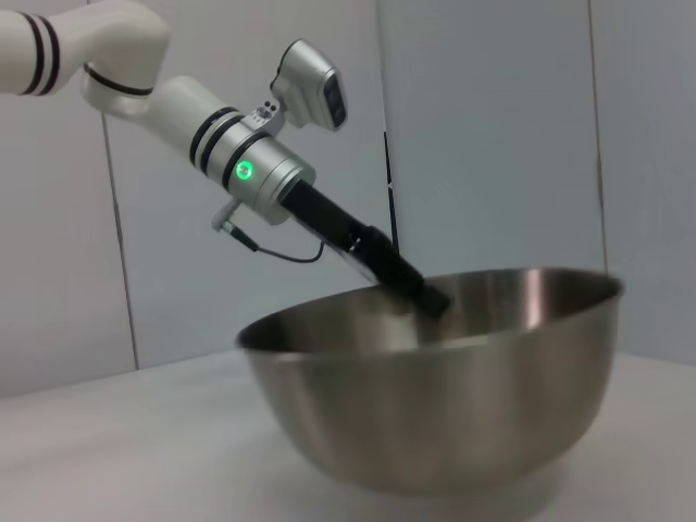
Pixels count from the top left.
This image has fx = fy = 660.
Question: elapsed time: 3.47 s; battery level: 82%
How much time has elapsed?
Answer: 3.47 s

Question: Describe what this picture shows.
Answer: A silver robot arm with black bands and a green light reaches its black end into a shiny metal bowl in front of pale wall panels.

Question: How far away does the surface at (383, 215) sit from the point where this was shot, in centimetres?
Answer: ~101.3 cm.

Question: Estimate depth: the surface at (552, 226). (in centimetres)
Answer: ~74.3 cm.

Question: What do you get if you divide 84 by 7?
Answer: Dividing 84 by 7 gives 12.

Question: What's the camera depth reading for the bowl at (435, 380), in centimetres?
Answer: ~29.5 cm.

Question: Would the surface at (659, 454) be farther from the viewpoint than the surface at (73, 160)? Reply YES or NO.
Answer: NO.

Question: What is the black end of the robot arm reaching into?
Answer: A metal bowl

